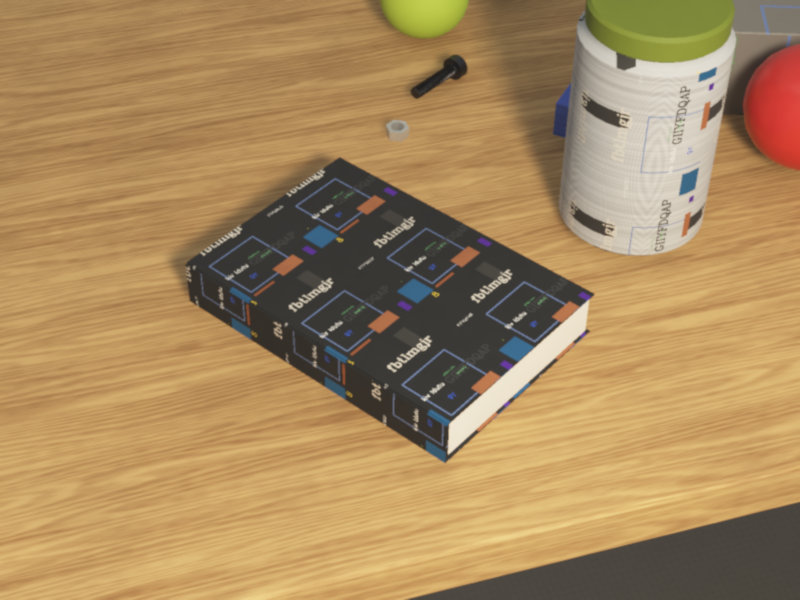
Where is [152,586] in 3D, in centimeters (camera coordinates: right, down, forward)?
(-11.2, 13.0, 68.9)

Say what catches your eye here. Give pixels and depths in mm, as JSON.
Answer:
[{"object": "jar", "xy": [644, 121], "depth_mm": 790}, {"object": "bolt", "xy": [448, 71], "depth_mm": 976}]

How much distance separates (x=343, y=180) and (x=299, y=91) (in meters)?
0.134

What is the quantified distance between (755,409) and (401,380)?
0.183m

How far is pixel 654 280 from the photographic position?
2.772 ft

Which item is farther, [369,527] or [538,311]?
[538,311]

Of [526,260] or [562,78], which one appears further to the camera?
[562,78]

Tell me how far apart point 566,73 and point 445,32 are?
8.6cm

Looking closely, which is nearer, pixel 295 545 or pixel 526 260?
pixel 295 545

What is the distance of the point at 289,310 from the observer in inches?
30.85

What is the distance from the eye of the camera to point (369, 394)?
0.757 m

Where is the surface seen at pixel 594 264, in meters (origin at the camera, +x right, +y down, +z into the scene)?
(0.110, -0.020, 0.855)

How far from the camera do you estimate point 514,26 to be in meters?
1.035

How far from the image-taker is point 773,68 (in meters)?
0.888

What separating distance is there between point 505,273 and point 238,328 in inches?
5.72

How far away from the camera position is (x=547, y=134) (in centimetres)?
94.4

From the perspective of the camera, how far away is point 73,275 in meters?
0.844

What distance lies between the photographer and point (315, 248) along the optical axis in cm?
82.0
